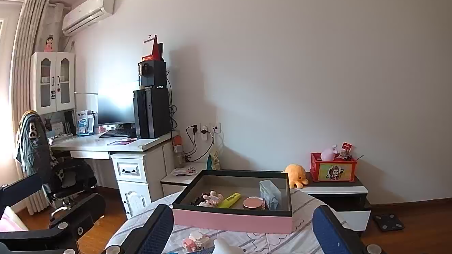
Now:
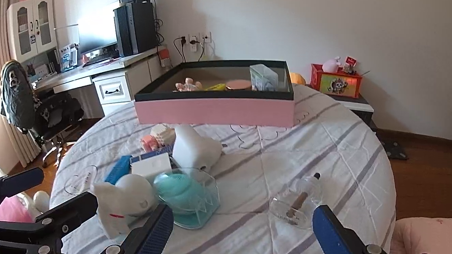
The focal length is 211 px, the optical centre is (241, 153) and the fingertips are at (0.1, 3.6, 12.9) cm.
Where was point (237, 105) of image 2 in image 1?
[251, 220]
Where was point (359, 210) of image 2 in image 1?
out of view
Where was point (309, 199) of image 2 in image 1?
out of view
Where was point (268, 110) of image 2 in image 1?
[274, 222]
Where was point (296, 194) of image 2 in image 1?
out of view
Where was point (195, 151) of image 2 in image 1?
out of view
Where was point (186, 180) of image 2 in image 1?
out of view
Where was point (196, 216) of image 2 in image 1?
out of view
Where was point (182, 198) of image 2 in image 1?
out of view
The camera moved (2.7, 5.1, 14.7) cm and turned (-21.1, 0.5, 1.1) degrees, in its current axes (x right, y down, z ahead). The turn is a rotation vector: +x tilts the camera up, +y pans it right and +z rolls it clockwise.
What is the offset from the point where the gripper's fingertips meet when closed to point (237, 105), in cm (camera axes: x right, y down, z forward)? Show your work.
In image 1: (251, 220)
Lens distortion: too large to triangulate
Depth by eye ≈ 32.4 cm
Right of the camera = (x - centre x) · depth / focal length = (237 - 241) · 32.4 / 211 = -0.6 cm
Down from the camera = (y - centre y) · depth / focal length = (105 - 153) · 32.4 / 211 = -7.4 cm
Offset = (right, down, depth) - fingertips = (-0.6, -7.4, 32.4) - (0.1, 3.6, 12.9) = (-0.7, -11.0, 19.5) cm
Between the fingers? no
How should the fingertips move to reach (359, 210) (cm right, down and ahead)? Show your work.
In image 1: out of view, so can't triangulate
Depth by eye ≈ 18.8 cm
Right of the camera ≈ 12.3 cm
Down from the camera ≈ 5.9 cm
Offset = (right, down, depth) - fingertips = (12.3, 5.9, 18.8) - (0.1, 3.6, 12.9) = (12.2, 2.3, 5.9) cm
Between the fingers? no
